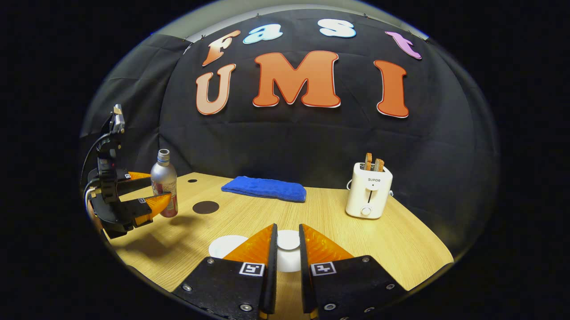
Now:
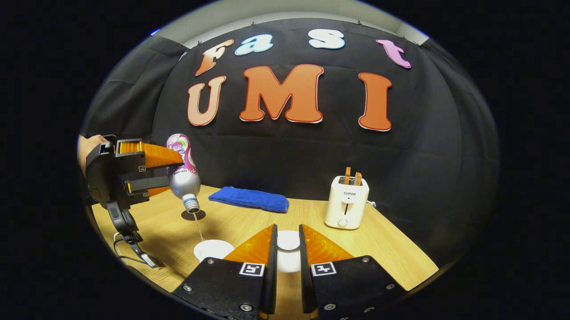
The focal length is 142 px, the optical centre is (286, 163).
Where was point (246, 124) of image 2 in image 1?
[260, 110]
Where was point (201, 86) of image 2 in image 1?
[210, 75]
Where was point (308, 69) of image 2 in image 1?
[323, 55]
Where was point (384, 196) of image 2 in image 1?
[401, 185]
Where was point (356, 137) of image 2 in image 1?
[375, 123]
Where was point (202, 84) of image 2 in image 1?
[210, 73]
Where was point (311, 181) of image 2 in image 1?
[329, 168]
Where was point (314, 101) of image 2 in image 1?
[331, 86]
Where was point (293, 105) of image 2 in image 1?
[309, 89]
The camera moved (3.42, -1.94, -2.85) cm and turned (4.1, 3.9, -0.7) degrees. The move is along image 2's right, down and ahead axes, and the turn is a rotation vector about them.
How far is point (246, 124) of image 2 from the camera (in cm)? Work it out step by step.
In image 1: (260, 110)
Lens distortion: too large to triangulate
Depth ≈ 64.3 cm
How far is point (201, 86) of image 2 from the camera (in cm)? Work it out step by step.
In image 1: (210, 75)
Lens distortion: too large to triangulate
Depth ≈ 63.9 cm
